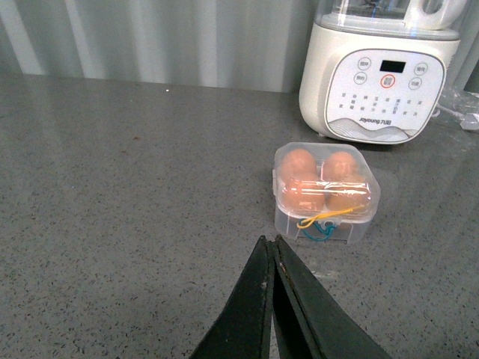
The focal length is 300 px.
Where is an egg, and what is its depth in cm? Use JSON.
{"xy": [340, 166], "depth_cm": 31.6}
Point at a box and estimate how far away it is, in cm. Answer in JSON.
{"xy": [326, 191], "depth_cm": 28.0}
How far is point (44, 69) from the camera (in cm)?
72.1
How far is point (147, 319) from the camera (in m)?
0.23
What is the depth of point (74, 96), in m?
0.62
